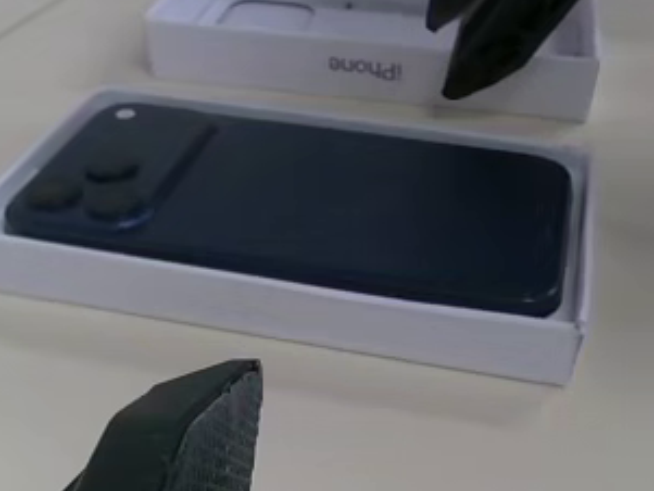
Q1. Depth estimate for the white box at pixel 277,300, please. Tell me briefly.
A1. Close to 226mm.

Q2. What's the depth of the spot at pixel 168,83 in this frame? Tell me briefly.
A2. The spot at pixel 168,83 sits about 362mm away.

Q3. Tell me how far into the scene the spot at pixel 248,87 sits, measured from the camera. Tell me briefly.
A3. I'd say 361mm.

Q4. How far does the spot at pixel 248,87 sit from the spot at pixel 529,135? Tell me briefly.
A4. 116mm or so.

Q5. Distance of the spot at pixel 94,296 from the lens? Tell me briefly.
A5. The spot at pixel 94,296 sits about 244mm away.

Q6. How far is it from the white box at pixel 277,300 over to the spot at pixel 581,257? Tell me briefly.
A6. About 87mm apart.

Q7. Identify whichever of the spot at pixel 346,53 and the spot at pixel 253,416 lies farther from the camera. Tell me briefly.
A7. The spot at pixel 346,53 lies farther out.

